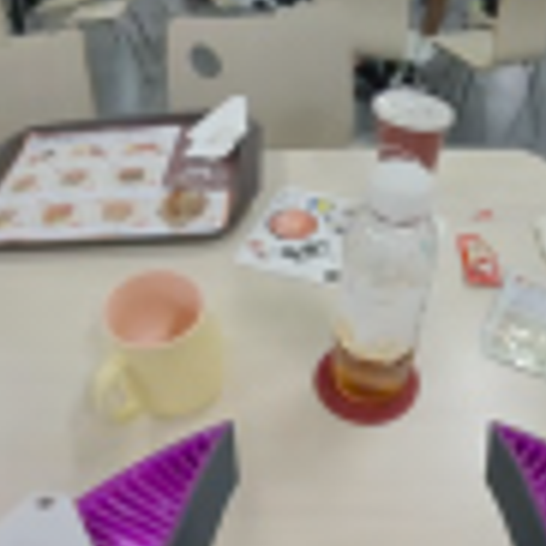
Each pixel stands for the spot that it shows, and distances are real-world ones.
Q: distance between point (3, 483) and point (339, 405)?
30.5 centimetres

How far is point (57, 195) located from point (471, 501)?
61.0 centimetres

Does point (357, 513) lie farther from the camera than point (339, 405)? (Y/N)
N

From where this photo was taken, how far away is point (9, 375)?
46.4 centimetres

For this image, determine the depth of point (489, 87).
277.7 centimetres

